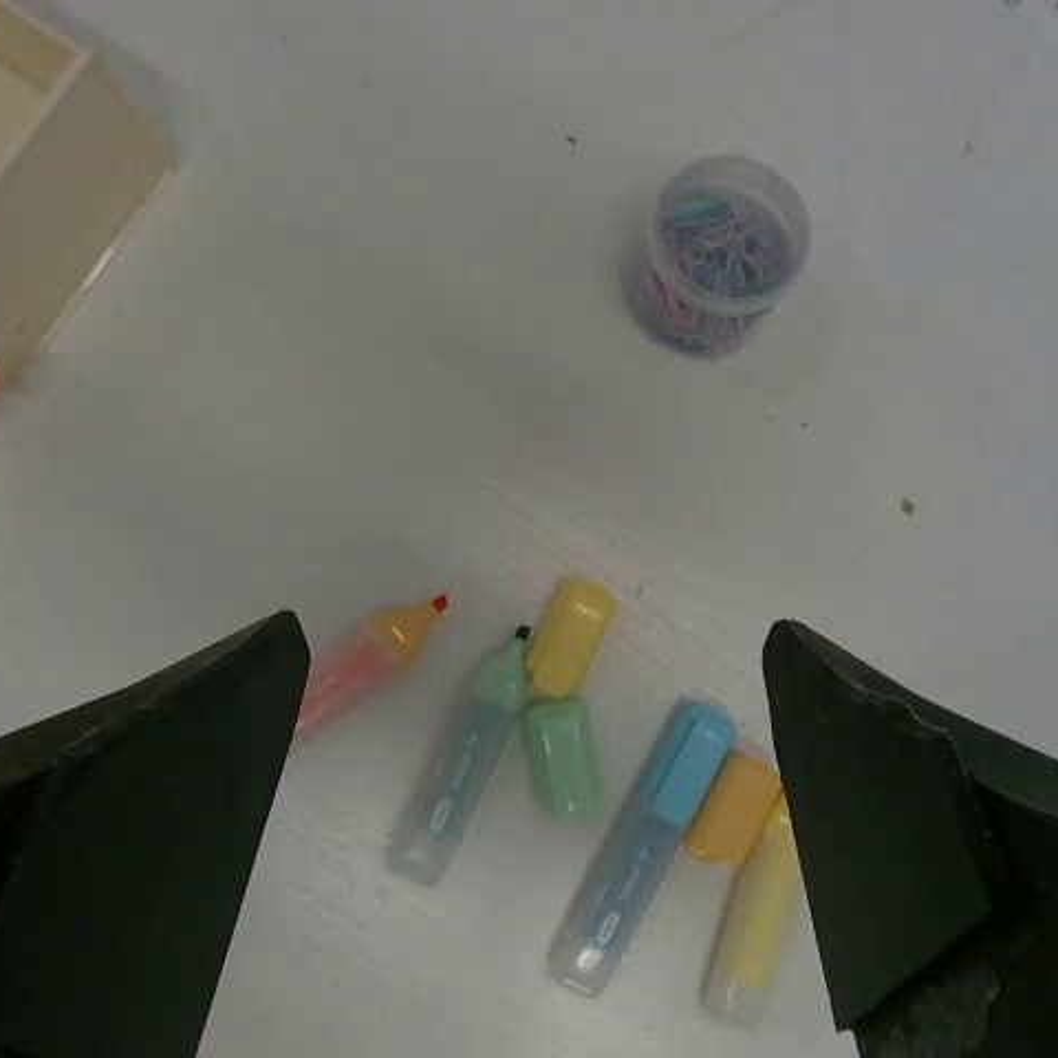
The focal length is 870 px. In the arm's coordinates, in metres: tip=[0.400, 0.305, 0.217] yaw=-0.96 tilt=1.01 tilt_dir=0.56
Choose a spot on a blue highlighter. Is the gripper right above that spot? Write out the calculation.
Blue highlighter: at (635, 851)
Where the gripper would land: (517, 643)
Gap right in the image ≈ 0.046 m
Gap up in the image ≈ -0.080 m
Image right, in the arm's axes = (cos(yaw), sin(yaw)) = (cos(-0.96), sin(-0.96)) = (0.574, -0.819)
Image up, in the arm's axes = (-sin(yaw), cos(yaw)) = (0.819, 0.574)
Move = gap right × image right + gap up × image up = 0.046 × (0.574, -0.819) + (-0.080) × (0.819, 0.574) = (-0.039, -0.084) m
Target = tip + move = (0.400, 0.305) + (-0.039, -0.084) = (0.361, 0.221) m
Distance to move = √((-0.039)² + (-0.084)²) = 0.093 m
Lined up (within 0.02 m)? 0.093 ≥ 0.02, so no
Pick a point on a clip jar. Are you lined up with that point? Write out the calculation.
Clip jar: at (724, 247)
Where the gripper would land: (517, 643)
Gap right in the image ≈ 0.071 m
Gap up in the image ≈ 0.142 m
Image right, in the arm's axes = (cos(yaw), sin(yaw)) = (cos(-0.96), sin(-0.96)) = (0.574, -0.819)
Image up, in the arm's axes = (-sin(yaw), cos(yaw)) = (0.819, 0.574)
Move = gap right × image right + gap up × image up = 0.071 × (0.574, -0.819) + 0.142 × (0.819, 0.574) = (0.157, 0.023) m
Target = tip + move = (0.400, 0.305) + (0.157, 0.023) = (0.557, 0.328) m
Distance to move = √(0.157² + 0.023²) = 0.159 m
Lined up (within 0.02 m)? 0.159 ≥ 0.02, so no
